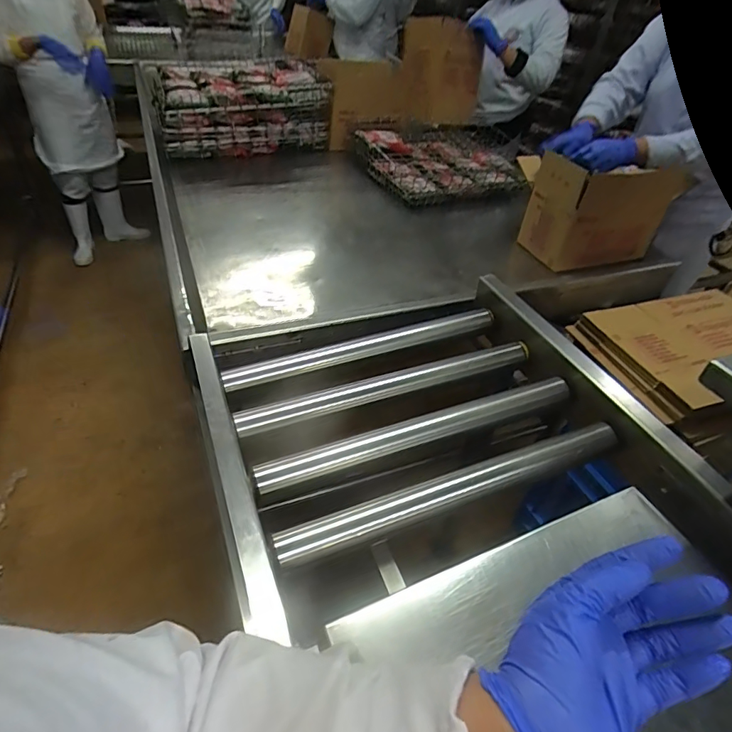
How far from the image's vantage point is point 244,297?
3.107 feet

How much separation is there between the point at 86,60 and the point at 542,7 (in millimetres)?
1914

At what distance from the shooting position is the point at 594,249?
105.1cm

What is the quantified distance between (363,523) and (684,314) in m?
0.920

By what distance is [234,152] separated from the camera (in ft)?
4.744

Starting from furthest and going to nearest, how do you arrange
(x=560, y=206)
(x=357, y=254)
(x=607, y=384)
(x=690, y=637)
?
1. (x=357, y=254)
2. (x=560, y=206)
3. (x=607, y=384)
4. (x=690, y=637)

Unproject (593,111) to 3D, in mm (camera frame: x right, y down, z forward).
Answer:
(530, -593, 1096)

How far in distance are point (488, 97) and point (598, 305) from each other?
1.055 metres

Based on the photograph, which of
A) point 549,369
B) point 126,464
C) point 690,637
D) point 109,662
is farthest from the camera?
point 126,464

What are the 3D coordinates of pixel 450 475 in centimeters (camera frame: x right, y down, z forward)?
(10.8, 13.9, 59.9)

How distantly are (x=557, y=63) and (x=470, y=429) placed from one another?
61.07 inches

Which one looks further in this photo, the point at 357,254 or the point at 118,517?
the point at 118,517

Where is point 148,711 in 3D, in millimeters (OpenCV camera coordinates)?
(-106, 169, 231)

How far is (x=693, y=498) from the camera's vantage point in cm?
57.3

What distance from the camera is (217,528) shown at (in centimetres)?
148.0

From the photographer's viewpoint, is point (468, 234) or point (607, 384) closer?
point (607, 384)

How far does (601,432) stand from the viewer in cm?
66.3

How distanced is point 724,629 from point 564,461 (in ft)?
1.266

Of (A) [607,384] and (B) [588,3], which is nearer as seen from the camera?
(A) [607,384]

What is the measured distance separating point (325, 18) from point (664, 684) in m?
2.764

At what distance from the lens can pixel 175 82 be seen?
4.718 feet

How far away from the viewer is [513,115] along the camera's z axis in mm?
1841

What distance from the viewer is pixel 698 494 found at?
1.865 feet
